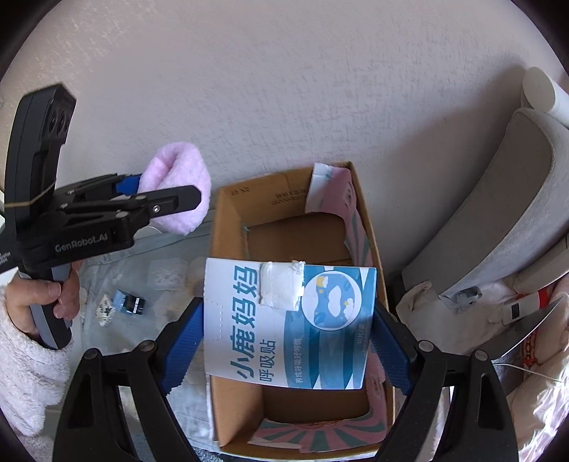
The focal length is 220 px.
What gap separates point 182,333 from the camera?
8.4 cm

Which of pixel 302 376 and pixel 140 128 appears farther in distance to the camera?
pixel 140 128

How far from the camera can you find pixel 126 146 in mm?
208

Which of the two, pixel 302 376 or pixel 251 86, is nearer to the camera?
pixel 302 376

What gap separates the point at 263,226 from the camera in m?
0.350

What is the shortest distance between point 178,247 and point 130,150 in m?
0.217

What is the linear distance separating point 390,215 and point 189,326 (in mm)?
423

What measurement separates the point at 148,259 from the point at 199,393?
28.4 cm

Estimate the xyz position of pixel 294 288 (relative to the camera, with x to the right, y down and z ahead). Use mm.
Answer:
(6, 22, 104)

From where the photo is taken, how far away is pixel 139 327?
335mm

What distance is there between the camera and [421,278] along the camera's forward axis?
20.41 inches

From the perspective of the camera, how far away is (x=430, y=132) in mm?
228

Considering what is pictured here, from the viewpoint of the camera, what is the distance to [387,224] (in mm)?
433

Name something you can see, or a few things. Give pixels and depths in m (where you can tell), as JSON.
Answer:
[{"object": "grey cushioned chair", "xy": [498, 213]}, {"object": "small blue packet", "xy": [128, 304], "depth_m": 0.331}, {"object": "box", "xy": [228, 227], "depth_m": 0.279}]

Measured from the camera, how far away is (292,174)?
0.284 metres

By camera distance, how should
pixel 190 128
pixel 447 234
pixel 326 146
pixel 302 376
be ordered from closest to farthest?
pixel 302 376 < pixel 190 128 < pixel 326 146 < pixel 447 234

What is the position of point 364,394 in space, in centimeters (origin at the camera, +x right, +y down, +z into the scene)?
(10.6, 19.7, 21.8)
